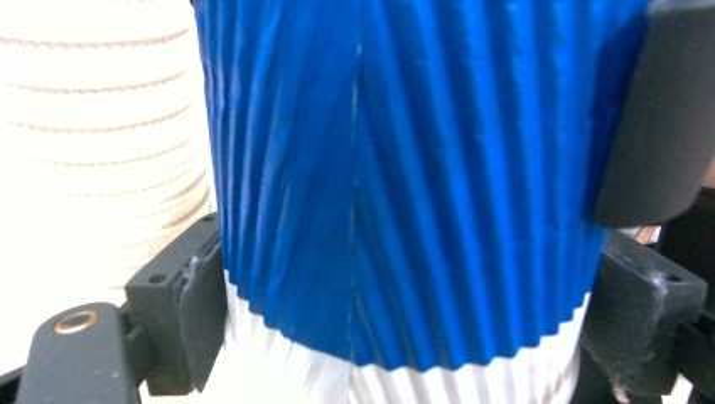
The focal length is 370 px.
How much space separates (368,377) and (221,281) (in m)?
0.038

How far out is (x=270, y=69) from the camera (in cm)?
4.3

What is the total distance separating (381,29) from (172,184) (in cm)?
15.6

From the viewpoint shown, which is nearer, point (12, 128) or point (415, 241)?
point (415, 241)

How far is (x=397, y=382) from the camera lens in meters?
0.054

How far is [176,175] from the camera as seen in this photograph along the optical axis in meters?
0.165

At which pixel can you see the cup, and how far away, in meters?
(405, 187), 0.043 meters

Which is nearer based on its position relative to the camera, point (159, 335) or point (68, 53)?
point (159, 335)

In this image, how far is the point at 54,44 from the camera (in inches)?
4.45

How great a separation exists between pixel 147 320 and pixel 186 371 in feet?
0.038

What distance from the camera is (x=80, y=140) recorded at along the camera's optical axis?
0.133 m

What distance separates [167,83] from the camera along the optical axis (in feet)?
0.458

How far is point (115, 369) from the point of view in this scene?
5.0 cm

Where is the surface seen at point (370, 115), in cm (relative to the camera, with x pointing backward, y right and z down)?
(-4.1, 0.1, -1.0)

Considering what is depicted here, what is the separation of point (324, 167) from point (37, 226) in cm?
23.6

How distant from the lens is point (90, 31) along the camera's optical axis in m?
0.114

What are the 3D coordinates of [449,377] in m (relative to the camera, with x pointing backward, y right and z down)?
(-0.054, 0.013, 0.026)
